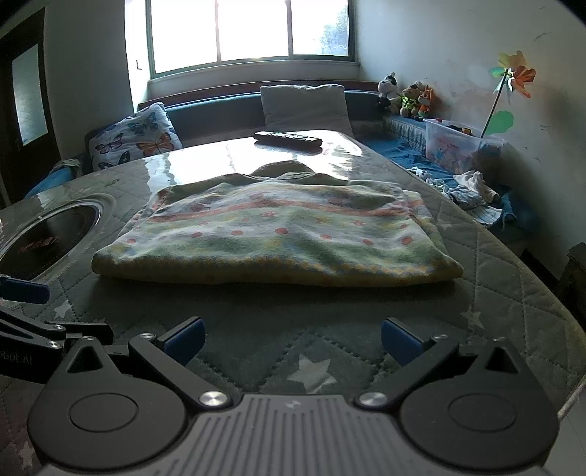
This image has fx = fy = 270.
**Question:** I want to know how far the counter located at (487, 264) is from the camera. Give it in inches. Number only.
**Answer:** 8.3

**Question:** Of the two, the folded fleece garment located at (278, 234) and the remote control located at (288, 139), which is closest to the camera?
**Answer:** folded fleece garment

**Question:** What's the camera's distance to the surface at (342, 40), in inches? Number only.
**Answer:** 85.9

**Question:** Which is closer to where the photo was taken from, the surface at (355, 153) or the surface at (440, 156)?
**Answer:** surface at (355, 153)

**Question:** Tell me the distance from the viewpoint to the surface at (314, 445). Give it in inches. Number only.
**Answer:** 1.7

